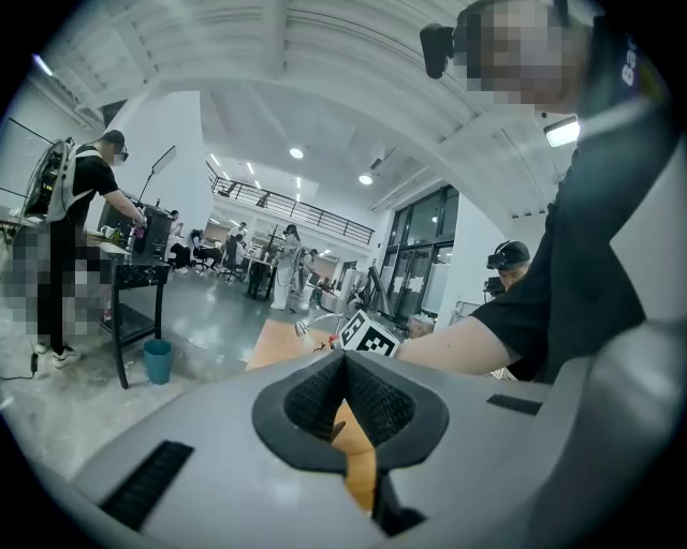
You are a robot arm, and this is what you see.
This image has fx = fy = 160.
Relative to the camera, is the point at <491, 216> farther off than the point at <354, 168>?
No

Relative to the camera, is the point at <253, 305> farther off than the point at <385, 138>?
Yes

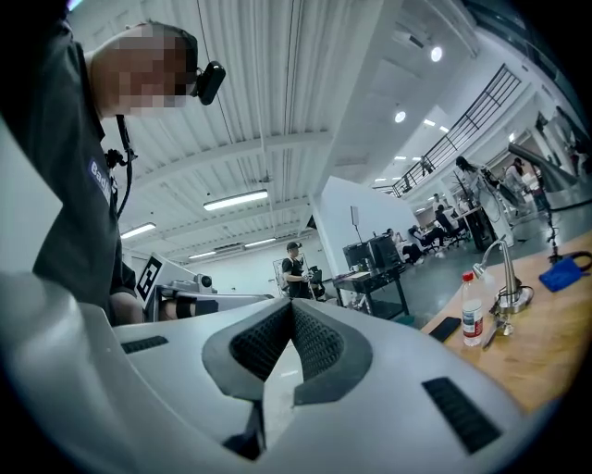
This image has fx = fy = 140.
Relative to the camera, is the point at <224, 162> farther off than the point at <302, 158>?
No

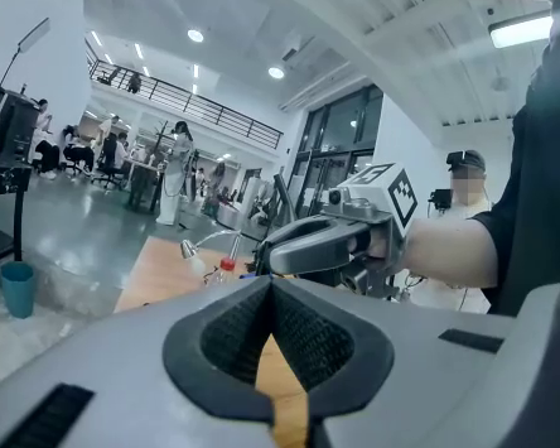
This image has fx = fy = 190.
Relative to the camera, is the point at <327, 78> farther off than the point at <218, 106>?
No

